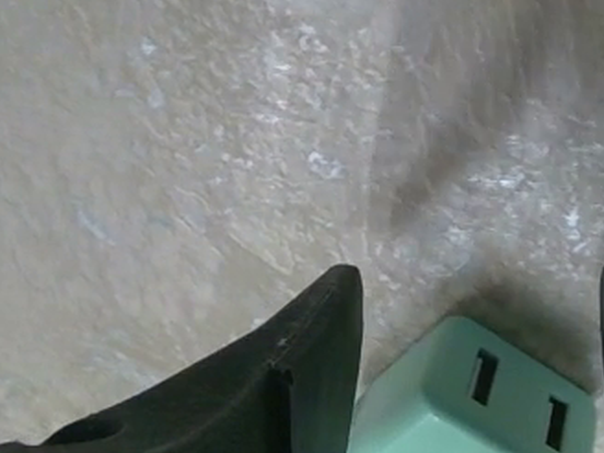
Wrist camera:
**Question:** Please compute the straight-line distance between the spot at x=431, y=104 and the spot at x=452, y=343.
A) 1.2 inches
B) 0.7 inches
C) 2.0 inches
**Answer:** C

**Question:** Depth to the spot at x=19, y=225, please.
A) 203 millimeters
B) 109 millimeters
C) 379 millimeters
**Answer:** A

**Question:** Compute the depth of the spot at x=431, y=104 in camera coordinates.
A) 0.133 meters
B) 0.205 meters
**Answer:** A

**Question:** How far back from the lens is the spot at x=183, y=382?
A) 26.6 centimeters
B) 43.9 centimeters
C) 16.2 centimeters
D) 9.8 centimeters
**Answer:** D

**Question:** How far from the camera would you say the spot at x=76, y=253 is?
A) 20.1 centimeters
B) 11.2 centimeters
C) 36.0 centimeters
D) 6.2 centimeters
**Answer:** A

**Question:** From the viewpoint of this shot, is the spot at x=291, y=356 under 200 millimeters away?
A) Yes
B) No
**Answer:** A

